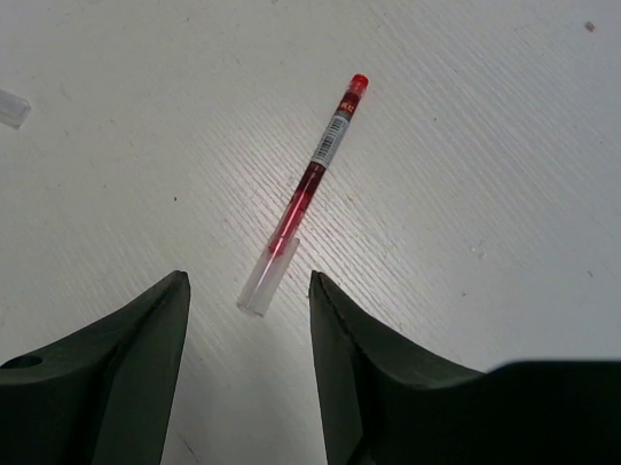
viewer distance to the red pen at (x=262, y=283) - 230 mm.
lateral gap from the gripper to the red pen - Right by 4 mm.
